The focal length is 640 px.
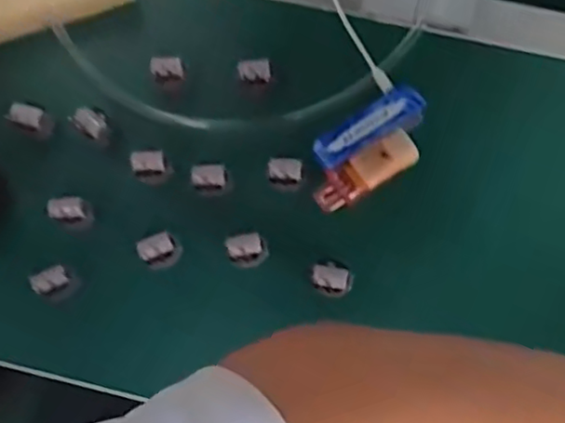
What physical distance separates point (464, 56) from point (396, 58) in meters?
0.06

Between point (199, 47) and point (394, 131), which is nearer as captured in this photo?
point (394, 131)

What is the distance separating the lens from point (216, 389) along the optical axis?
200 millimetres

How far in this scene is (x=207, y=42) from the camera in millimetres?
494

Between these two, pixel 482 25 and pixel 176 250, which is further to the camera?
pixel 482 25

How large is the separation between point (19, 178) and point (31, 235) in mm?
44

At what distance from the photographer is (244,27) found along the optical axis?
49.8 centimetres

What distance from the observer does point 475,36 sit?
0.47 meters

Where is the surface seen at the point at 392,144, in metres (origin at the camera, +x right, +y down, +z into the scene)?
(0.073, -0.043, 0.420)

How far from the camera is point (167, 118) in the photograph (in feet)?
1.44

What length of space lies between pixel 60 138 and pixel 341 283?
0.723 ft

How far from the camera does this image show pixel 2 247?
480mm

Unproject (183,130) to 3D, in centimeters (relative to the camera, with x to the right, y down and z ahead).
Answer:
(-6.4, -5.3, 44.1)

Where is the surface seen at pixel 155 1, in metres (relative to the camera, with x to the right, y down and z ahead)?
(-0.089, -0.150, 0.482)

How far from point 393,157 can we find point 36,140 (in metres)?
0.24

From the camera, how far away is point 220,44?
49.5 cm

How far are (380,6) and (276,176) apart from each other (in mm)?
153

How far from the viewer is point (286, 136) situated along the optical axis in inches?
17.30

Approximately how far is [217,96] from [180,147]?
7.6 cm

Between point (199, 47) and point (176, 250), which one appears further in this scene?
point (199, 47)

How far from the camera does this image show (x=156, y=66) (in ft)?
1.45
